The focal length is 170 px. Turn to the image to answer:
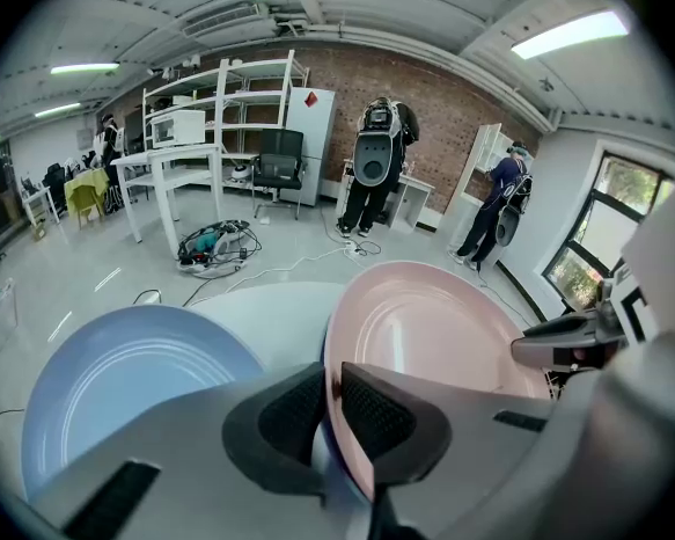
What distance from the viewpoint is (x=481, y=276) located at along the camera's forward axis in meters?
1.936

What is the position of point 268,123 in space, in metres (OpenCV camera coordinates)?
(-1.021, -2.227, 2.101)

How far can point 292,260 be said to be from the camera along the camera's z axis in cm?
132.5

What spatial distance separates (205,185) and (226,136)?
93.2 centimetres

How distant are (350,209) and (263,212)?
1023 mm

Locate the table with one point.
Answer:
(271, 308)

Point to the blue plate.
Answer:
(130, 370)

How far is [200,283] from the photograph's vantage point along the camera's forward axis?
36.34 inches

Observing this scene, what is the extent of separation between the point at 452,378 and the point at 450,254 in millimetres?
2519

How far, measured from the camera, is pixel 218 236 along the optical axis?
44.68 inches

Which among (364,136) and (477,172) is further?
(477,172)

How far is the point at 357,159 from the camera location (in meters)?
1.273

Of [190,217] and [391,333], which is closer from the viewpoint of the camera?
[391,333]

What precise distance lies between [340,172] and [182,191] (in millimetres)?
2608

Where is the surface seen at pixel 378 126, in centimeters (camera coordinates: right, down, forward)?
(31.2, -108.7, 111.2)

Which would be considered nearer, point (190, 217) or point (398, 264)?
point (398, 264)

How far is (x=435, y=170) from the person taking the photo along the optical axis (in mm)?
2254

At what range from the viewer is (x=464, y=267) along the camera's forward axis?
201.0cm

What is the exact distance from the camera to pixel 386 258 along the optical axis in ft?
5.459
